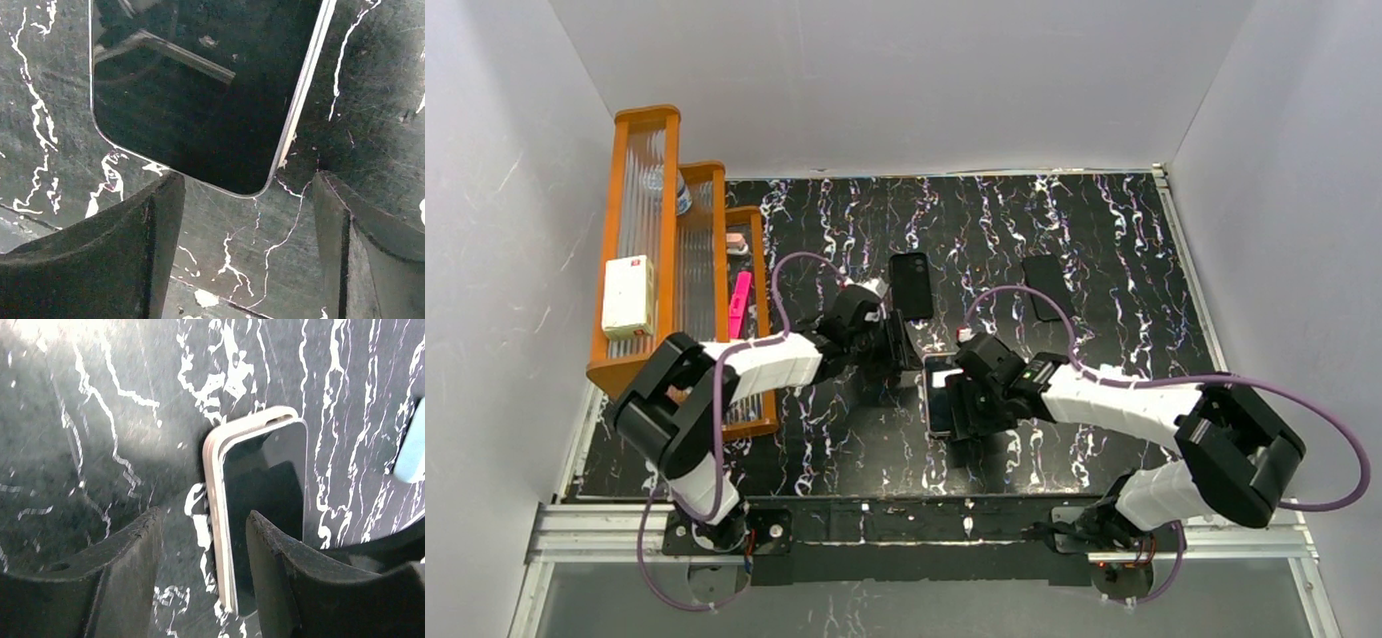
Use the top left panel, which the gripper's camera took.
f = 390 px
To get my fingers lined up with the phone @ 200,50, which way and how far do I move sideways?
Left 1.2 centimetres

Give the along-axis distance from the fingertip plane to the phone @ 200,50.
Approx. 0.9 centimetres

